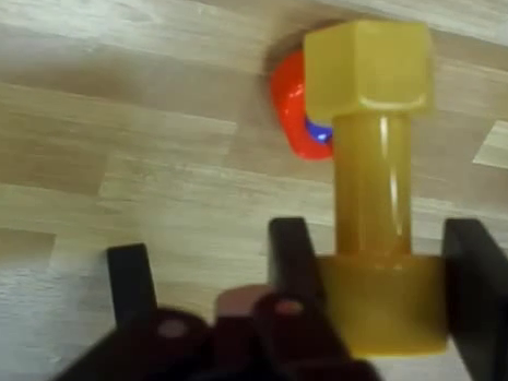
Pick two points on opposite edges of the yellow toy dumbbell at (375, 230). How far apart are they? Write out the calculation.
Real size ≈ 6.7 cm
Endpoints: (362, 20), (383, 357)
Size in pixels = sqrt((383 - 362)^2 + (357 - 20)^2) = 338 px
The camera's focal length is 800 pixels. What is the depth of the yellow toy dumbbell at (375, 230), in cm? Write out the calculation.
Distance from the camera = focal length * real size / size in pixels = 800 * 6.7 / 338 = 15.9 cm
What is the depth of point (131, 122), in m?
0.348
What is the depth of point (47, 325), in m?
0.421
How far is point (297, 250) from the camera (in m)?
0.150
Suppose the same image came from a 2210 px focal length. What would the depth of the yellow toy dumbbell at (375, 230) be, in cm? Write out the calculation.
Distance from the camera = focal length * real size / size in pixels = 2210 * 6.7 / 338 = 43.8 cm
